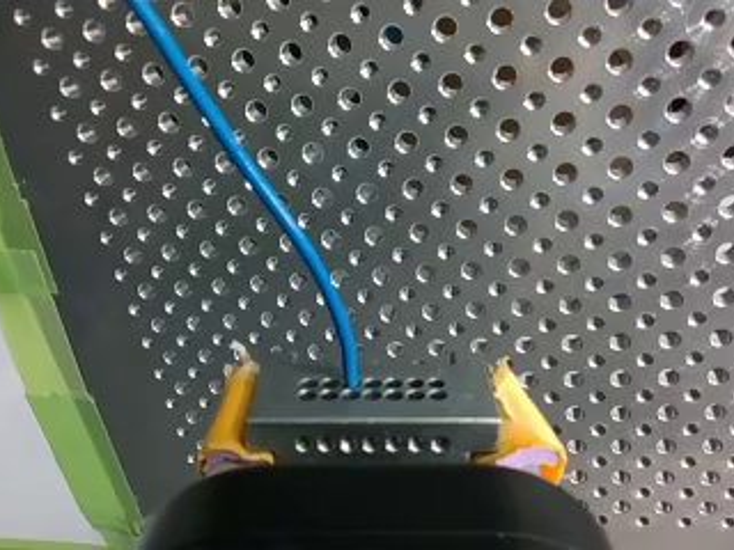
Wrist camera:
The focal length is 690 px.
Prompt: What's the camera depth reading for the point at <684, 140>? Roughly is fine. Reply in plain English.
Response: The point at <684, 140> appears at a camera distance of 26 centimeters.

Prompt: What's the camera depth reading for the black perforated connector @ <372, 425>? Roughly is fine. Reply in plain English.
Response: The black perforated connector @ <372, 425> is at a depth of 11 centimeters.

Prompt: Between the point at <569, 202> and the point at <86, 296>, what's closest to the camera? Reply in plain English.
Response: Weighing the point at <569, 202> against the point at <86, 296> for camera distance, the nearer is the point at <569, 202>.

